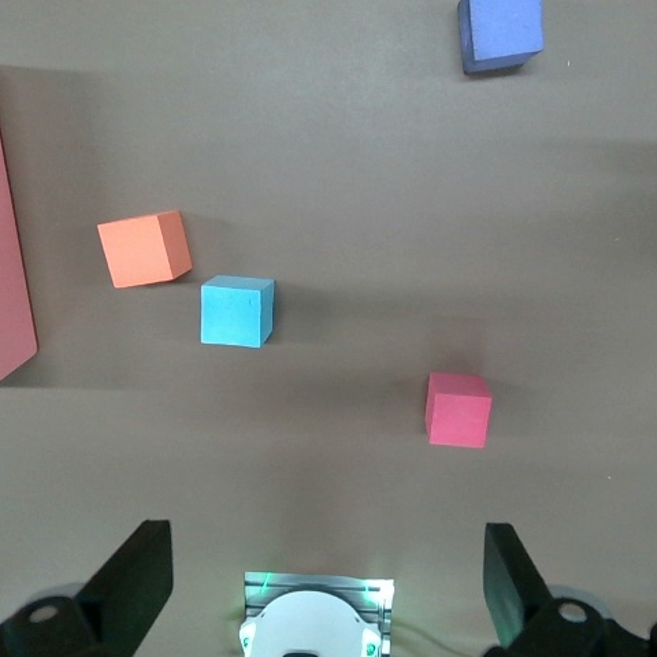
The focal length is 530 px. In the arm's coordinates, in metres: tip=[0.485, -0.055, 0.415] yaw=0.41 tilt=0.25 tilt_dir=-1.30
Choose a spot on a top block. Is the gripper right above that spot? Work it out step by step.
Top block: pixel (501, 30)
Spot straight below the gripper: (366, 262)
Gap right in the image ≈ 0.120 m
Gap up in the image ≈ 0.208 m
Image right, in the arm's axes = (cos(yaw), sin(yaw)) = (cos(0.41), sin(0.41)) = (0.917, 0.399)
Image up, in the arm's axes = (-sin(yaw), cos(yaw)) = (-0.399, 0.917)
Move = gap right × image right + gap up × image up = 0.120 × (0.917, 0.399) + 0.208 × (-0.399, 0.917) = (0.027, 0.239) m
Target = tip + move = (0.485, -0.055) + (0.027, 0.239) = (0.512, 0.184) m
Distance to move = √(0.027² + 0.239²) = 0.241 m
Lined up (within 0.02 m)? 0.241 ≥ 0.02, so no
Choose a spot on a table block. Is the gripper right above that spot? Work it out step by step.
Table block: pixel (237, 301)
Spot straight below the gripper: (366, 262)
Gap right in the image ≈ -0.125 m
Gap up in the image ≈ -0.022 m
Image right, in the arm's axes = (cos(yaw), sin(yaw)) = (cos(0.41), sin(0.41)) = (0.917, 0.399)
Image up, in the arm's axes = (-sin(yaw), cos(yaw)) = (-0.399, 0.917)
Move = gap right × image right + gap up × image up = -0.125 × (0.917, 0.399) + (-0.022) × (-0.399, 0.917) = (-0.106, -0.070) m
Target = tip + move = (0.485, -0.055) + (-0.106, -0.070) = (0.379, -0.125) m
Distance to move = √((-0.106)² + (-0.070)²) = 0.127 m
Lined up (within 0.02 m)? 0.127 ≥ 0.02, so no
